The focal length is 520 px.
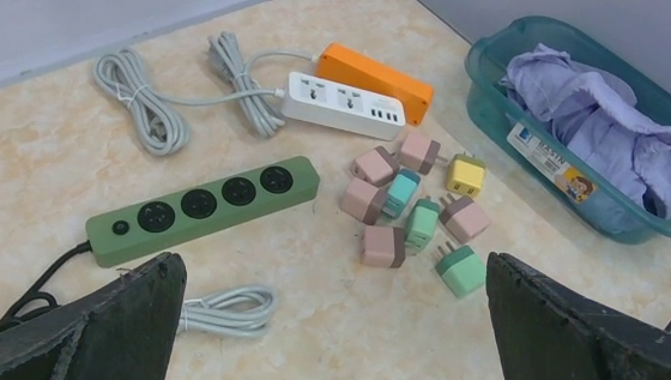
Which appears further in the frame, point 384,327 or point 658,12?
point 658,12

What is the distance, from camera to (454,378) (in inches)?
20.38

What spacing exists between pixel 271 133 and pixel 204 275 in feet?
0.643

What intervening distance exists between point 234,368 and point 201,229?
0.146 meters

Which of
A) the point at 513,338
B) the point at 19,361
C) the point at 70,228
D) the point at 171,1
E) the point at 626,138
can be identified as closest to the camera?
the point at 19,361

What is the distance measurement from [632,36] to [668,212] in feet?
0.860

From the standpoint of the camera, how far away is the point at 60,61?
66.4 cm

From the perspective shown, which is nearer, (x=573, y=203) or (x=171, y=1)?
(x=573, y=203)

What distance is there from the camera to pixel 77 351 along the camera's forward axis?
0.087 meters

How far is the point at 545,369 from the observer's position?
106 millimetres

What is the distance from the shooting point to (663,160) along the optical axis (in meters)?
0.678

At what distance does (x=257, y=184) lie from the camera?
573mm

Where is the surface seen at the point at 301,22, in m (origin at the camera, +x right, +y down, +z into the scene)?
(-0.053, -0.258, 0.800)

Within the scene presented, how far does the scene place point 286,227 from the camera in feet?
1.906

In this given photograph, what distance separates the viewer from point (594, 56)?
0.777 meters

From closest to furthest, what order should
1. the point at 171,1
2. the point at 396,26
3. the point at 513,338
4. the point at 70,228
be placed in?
the point at 513,338
the point at 70,228
the point at 171,1
the point at 396,26

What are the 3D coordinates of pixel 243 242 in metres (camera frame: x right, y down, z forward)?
(-0.099, 0.057, 0.559)

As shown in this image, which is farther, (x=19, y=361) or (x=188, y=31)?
(x=188, y=31)

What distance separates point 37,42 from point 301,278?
17.57 inches

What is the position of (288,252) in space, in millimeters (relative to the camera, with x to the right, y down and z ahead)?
(-52, 68, 564)

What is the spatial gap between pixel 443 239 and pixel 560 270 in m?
0.148

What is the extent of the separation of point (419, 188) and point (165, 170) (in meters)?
0.307

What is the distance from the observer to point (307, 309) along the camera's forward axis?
0.529 m
